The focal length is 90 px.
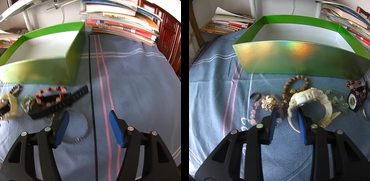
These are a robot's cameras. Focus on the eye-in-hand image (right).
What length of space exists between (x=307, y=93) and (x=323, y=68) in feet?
0.250

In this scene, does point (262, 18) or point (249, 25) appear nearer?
point (262, 18)

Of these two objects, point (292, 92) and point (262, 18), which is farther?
point (262, 18)

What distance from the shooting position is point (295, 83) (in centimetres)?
15.3

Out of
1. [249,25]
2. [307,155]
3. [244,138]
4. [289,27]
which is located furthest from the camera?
[249,25]

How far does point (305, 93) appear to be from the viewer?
9.8 cm

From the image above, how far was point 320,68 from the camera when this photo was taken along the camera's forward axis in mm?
139

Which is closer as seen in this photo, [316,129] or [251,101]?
[316,129]

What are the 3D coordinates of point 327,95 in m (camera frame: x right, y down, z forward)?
(0.086, 0.010, 0.136)

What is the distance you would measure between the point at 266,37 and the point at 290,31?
8.6 cm

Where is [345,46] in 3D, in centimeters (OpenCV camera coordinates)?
(20.5, -13.8, 18.1)

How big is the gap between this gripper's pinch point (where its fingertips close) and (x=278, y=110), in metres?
0.012

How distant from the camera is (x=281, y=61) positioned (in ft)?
0.432

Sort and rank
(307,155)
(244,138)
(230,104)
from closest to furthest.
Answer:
(244,138), (307,155), (230,104)

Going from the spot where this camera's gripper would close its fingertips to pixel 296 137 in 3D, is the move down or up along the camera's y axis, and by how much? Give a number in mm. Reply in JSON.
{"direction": "down", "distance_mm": 37}

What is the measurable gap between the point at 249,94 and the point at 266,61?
0.214 ft

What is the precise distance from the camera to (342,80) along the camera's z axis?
15.1 centimetres

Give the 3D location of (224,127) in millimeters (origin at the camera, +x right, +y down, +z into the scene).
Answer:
(-97, 65, 118)

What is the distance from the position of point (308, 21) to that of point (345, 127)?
31.5 centimetres

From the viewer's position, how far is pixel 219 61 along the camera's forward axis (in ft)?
0.663

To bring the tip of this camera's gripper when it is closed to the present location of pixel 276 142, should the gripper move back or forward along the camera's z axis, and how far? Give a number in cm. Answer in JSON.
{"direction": "back", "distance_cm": 2.3}

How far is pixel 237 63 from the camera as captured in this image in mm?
190

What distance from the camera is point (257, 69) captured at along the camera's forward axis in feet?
0.515

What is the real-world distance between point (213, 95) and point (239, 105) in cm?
7.7

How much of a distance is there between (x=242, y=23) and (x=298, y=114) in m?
0.439

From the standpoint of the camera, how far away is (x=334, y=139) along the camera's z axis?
58 millimetres

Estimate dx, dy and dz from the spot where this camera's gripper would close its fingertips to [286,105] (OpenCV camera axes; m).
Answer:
(0.001, -0.008, 0.000)
